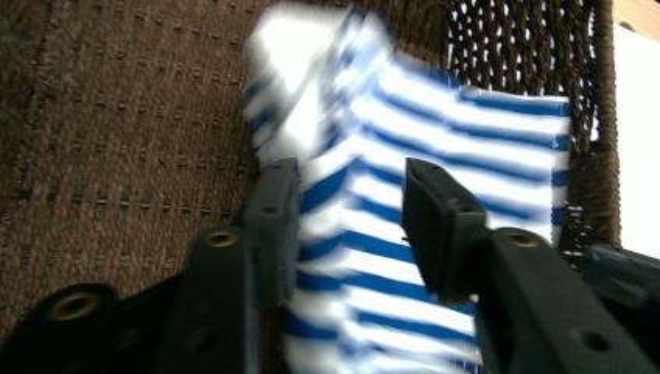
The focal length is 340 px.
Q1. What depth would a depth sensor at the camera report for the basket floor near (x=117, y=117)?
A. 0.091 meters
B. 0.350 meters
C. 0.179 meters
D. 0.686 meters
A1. C

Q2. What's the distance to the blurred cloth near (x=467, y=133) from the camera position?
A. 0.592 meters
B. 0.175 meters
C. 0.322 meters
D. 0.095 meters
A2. B

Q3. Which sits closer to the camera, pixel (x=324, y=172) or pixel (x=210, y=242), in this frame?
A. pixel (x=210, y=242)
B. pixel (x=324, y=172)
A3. A

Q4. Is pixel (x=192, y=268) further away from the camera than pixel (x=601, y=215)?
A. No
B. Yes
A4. A

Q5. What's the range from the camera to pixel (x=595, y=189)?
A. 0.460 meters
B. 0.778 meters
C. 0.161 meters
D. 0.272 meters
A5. C

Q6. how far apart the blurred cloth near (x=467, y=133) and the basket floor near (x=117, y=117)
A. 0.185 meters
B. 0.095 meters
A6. A

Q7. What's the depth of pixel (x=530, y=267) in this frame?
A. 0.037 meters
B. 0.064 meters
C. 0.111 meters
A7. B

